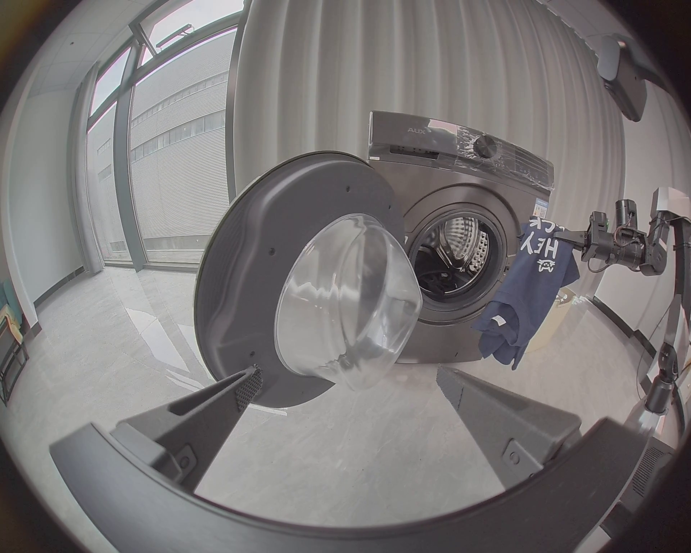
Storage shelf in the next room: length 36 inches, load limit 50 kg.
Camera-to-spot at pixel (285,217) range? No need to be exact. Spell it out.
seventeen centimetres
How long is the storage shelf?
The storage shelf is 36 inches long.
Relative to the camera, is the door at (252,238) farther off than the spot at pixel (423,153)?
no
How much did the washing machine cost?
Can't tell from the photo.
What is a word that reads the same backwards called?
A word that reads the same backwards is called a palindrome.
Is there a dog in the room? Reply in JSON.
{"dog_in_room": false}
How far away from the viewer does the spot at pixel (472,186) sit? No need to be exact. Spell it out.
forty centimetres
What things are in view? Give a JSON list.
["washing machine", "dark blue shirt", "robot arm", "gripper jaws", "curtain", "window", "tiled floor"]
